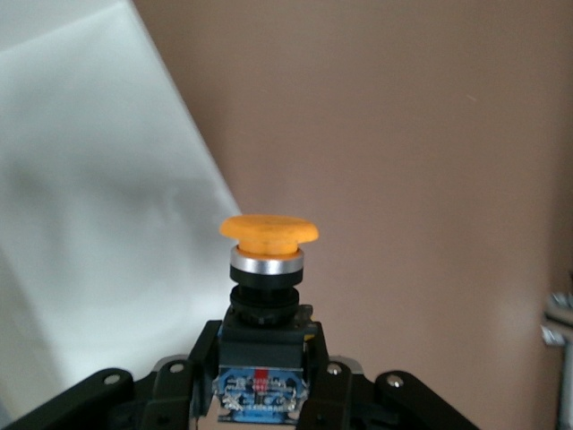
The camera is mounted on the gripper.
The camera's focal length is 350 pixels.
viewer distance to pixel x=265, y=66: 18in
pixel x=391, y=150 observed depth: 19in
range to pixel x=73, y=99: 15in
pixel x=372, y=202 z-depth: 19in
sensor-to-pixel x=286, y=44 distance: 18in
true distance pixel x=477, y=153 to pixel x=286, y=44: 12in
